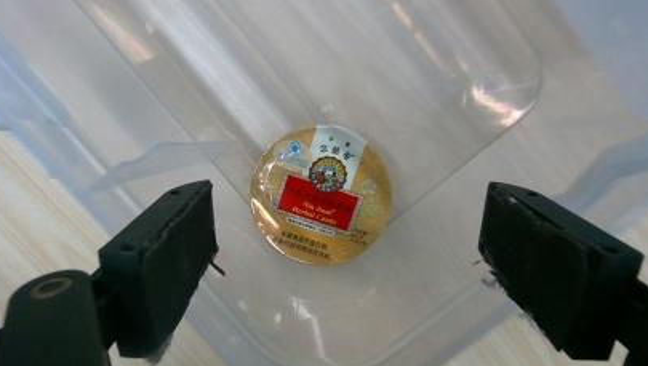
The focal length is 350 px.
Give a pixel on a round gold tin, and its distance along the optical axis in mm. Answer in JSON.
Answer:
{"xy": [322, 197], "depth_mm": 169}

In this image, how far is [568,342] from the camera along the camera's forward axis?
68 millimetres

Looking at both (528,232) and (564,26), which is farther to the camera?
(564,26)

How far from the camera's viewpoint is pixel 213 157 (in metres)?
0.191

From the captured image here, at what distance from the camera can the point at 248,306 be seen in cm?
20.3

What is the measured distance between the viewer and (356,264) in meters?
0.201

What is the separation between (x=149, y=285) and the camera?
0.065 meters

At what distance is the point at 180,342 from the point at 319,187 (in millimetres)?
129

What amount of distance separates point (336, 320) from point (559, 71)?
18.8 cm

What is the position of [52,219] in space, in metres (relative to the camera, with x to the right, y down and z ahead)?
(-0.154, 0.021, 0.193)

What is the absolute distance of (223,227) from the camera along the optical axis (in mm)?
197

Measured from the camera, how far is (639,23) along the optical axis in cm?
19.0

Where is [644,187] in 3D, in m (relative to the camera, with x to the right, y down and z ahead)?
(0.182, 0.003, 0.200)

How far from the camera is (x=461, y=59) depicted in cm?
18.9

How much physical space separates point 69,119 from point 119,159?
3.4cm

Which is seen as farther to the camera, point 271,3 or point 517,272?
point 271,3

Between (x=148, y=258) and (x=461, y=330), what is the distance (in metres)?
0.198
